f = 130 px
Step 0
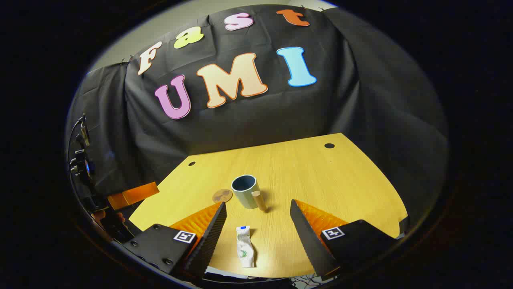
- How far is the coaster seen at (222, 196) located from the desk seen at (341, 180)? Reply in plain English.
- Roughly 16.6 in.
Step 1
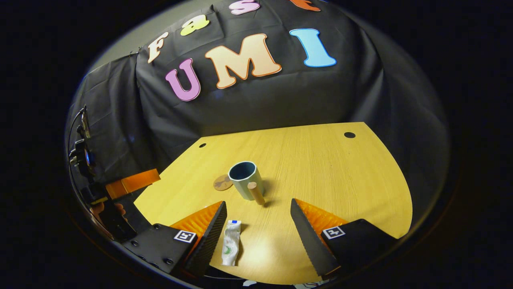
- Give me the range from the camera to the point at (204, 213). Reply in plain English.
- Estimated at 4.2 in.
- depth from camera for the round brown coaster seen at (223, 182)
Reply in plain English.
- Estimated at 16.6 in.
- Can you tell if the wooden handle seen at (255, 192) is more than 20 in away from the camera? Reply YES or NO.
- NO
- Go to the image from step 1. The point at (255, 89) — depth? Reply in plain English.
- It's roughly 23.3 in from the lens.
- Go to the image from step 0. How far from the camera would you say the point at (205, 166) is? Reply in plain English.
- About 26.4 in from the camera.
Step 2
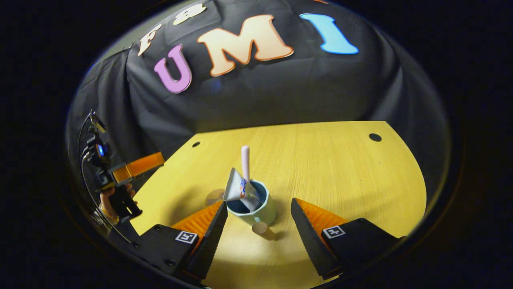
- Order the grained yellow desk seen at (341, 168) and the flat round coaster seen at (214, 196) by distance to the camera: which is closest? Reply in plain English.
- The grained yellow desk is closest.
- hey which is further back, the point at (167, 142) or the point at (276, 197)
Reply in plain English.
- the point at (167, 142)
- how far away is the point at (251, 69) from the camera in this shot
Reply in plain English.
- The point at (251, 69) sits about 16.6 in away.
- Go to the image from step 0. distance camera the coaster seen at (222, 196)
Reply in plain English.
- It's roughly 17.1 in from the lens.
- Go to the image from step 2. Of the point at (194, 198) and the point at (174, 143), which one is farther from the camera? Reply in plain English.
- Looks like the point at (174, 143).
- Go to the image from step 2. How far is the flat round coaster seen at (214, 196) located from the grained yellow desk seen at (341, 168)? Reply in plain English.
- Close to 13.2 in.
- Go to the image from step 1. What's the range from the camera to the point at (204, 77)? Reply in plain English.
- The depth is 22.5 in.
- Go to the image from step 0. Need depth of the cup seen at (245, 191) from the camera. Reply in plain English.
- Close to 12.3 in.
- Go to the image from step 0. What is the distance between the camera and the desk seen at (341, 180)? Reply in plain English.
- About 13.7 in from the camera.
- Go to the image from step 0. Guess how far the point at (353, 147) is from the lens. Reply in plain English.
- It's about 19.2 in away.
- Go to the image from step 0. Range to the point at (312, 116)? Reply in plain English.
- Close to 26.7 in.
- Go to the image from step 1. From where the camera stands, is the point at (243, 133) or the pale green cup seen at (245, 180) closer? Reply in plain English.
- Pretty sure it's the pale green cup seen at (245, 180).
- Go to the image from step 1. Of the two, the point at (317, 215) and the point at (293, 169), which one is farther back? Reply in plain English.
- The point at (293, 169), I'd say.
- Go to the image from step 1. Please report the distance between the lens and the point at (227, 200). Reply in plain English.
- That's 13.6 in.
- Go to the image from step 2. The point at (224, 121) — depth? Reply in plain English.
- I'd say 24.5 in.
